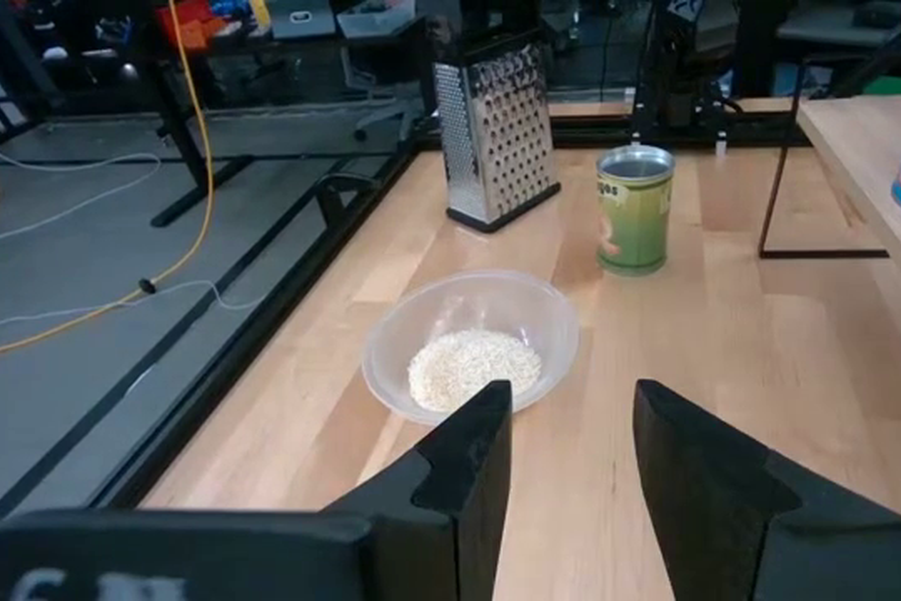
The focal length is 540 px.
Would a 10 cm advance of the TCP along its approach vector fall short of the bowl at (503,301)? Answer yes or no.
yes
What lateral offset do the fingertips have to make up to be aligned with the bowl at (503,301) in centimetres?
2.6 cm to the left
Compute the distance from the fingertips to the can at (636,167). In centimetres, please.
40.9 cm
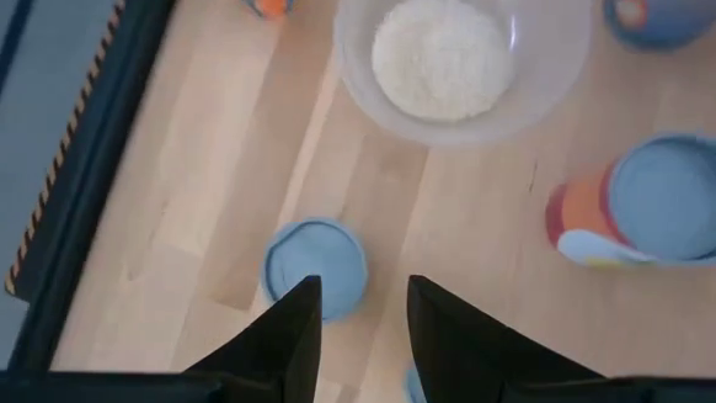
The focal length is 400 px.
Would a 10 cm advance of the TCP along its approach vector fall short of the silvery-topped can at (657,21)? Answer yes or no.
yes
What lateral offset do the fingertips have to make up to be aligned with the silvery-topped can at (657,21) in centimetres?
20.1 cm to the right
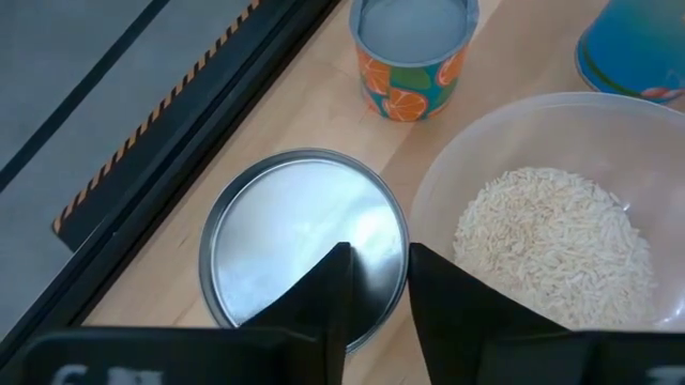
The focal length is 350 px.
Would a 20 cm advance of the TCP along its approach vector fall short of the green-and-orange can at (412,33)? Answer yes or no.
no
What lateral offset do the fingertips have to make up to be aligned with the green-and-orange can at (412,33) in centimetres?
2.3 cm to the right
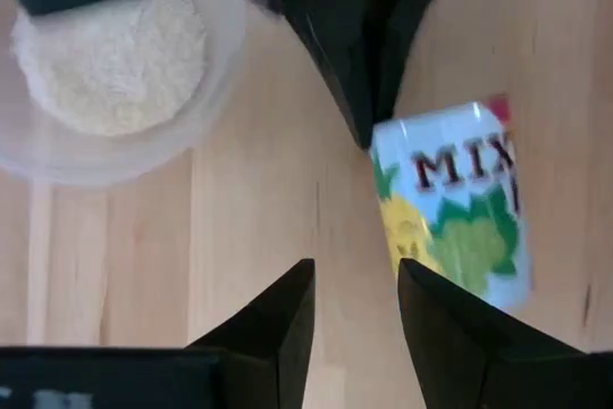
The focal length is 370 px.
Would a 20 cm advance of the TCP along its approach vector fall short of the bowl at (6,128)? Answer yes or no.
no
What lateral offset do the fingertips have to make up to be aligned with the bowl at (6,128) in centimetres?
19.3 cm to the left
